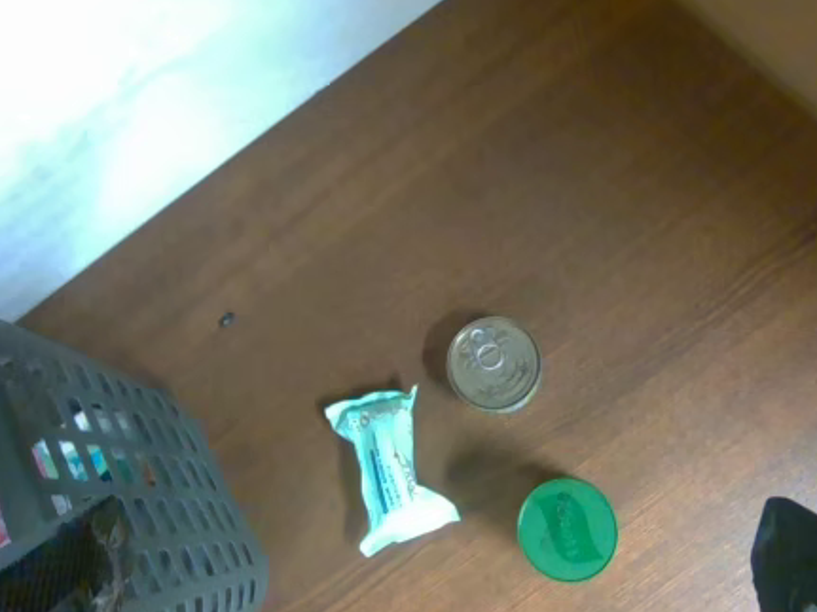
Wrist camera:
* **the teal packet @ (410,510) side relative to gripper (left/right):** left
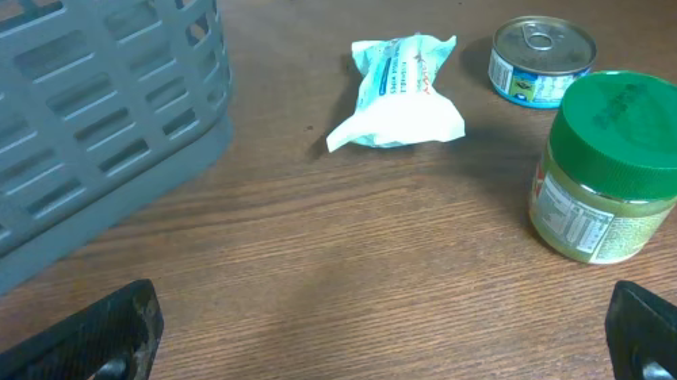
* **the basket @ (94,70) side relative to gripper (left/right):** left
